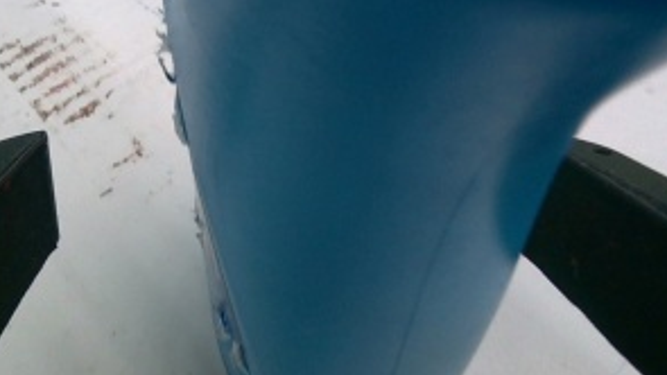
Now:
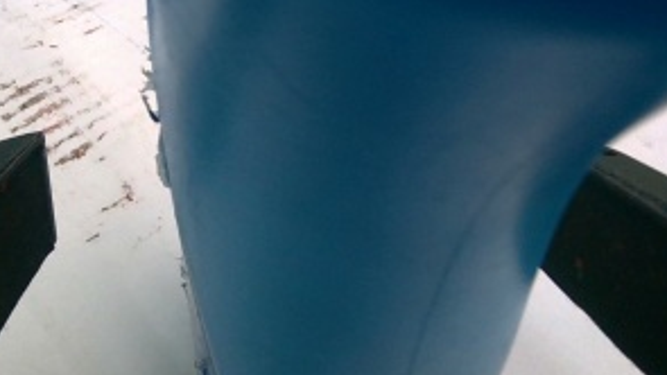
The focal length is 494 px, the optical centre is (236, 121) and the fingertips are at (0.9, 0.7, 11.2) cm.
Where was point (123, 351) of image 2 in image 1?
[140, 297]
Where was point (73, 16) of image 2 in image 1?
out of view
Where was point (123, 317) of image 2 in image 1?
[139, 267]
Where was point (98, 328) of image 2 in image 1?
[116, 277]
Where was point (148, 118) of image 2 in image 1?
[162, 78]
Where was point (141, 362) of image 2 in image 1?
[158, 307]
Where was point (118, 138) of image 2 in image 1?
[126, 95]
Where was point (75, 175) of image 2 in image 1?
[85, 132]
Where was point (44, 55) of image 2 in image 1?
[46, 13]
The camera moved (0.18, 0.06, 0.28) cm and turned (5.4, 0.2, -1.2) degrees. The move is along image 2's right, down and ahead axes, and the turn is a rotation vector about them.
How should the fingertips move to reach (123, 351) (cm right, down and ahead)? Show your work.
Same point in image 1: (140, 297)
Lens distortion: small
With the camera's turn undone = (140, 297) rotated by (-5.4, -0.2, 1.2) degrees = (130, 349)
Parallax in x = 130 − 123 = 7 px, too small to triangulate
Estimated depth ≈ 14.7 cm
Right of the camera = (x − centre x) × depth ÷ focal length = (123 − 236) × 14.7 ÷ 494 = -3.4 cm
Down from the camera = (y − centre y) × depth ÷ focal length = (351 − 121) × 14.7 ÷ 494 = 6.8 cm
Offset = (right, down, depth) − fingertips = (-3.4, 6.8, 14.7) − (0.9, 0.7, 11.2) = (-4.3, 6.1, 3.5) cm
Between the fingers? no
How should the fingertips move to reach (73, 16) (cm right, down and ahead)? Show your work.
Same point in image 1: out of view, so can't triangulate
Estimated depth ≈ 28.8 cm
Right of the camera = (x − centre x) × depth ÷ focal length = (73 − 236) × 28.8 ÷ 494 = -9.5 cm
Down from the camera = (y − centre y) × depth ÷ focal length = (16 − 121) × 28.8 ÷ 494 = -6.1 cm
Offset = (right, down, depth) − fingertips = (-9.5, -6.1, 28.8) − (0.9, 0.7, 11.2) = (-10.4, -6.8, 17.6) cm
Between the fingers? no
